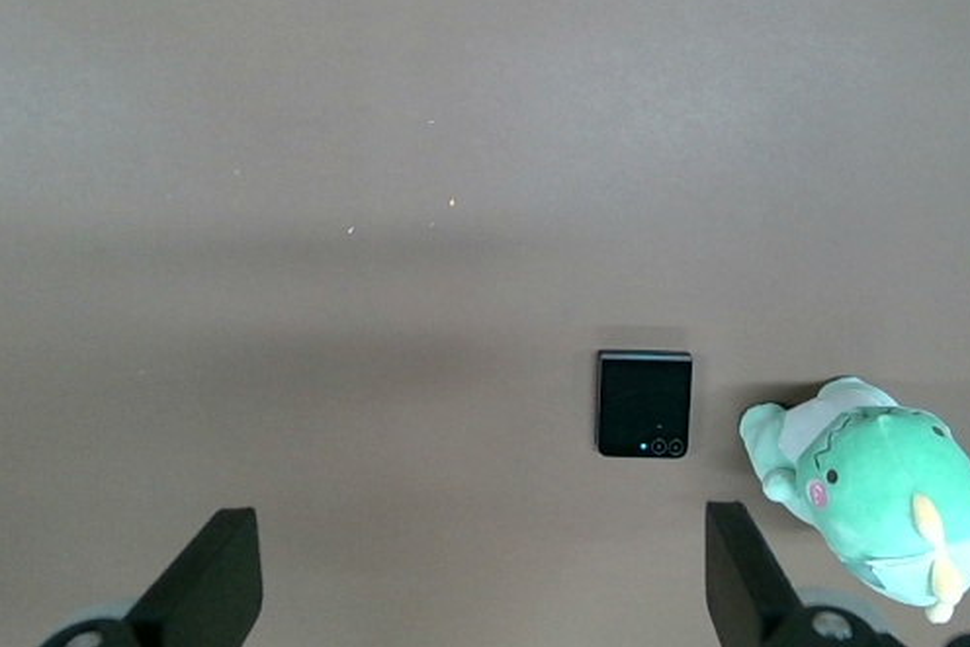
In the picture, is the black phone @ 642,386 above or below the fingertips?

above

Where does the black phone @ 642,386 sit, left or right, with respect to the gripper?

right

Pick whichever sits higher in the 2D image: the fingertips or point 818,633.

the fingertips

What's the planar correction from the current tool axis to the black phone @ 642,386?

99 mm to the right; 97 mm down

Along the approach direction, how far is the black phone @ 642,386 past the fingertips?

407 mm

